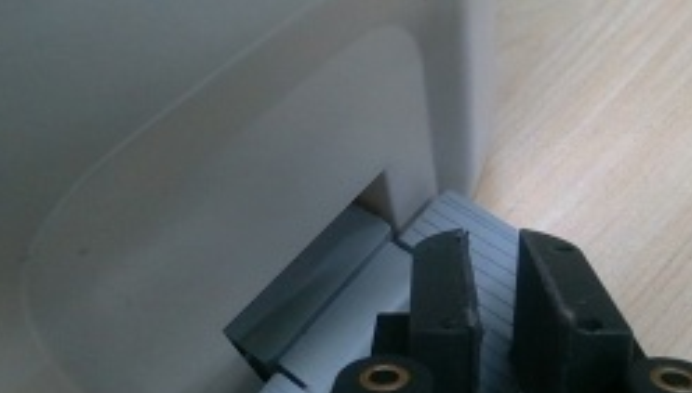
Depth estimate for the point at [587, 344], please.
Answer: 6.4 centimetres.
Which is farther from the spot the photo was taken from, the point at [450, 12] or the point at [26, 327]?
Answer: The point at [450, 12].
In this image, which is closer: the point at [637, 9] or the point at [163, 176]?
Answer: The point at [163, 176].
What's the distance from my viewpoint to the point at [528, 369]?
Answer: 8.1 centimetres.
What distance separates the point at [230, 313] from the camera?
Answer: 8.1 centimetres.
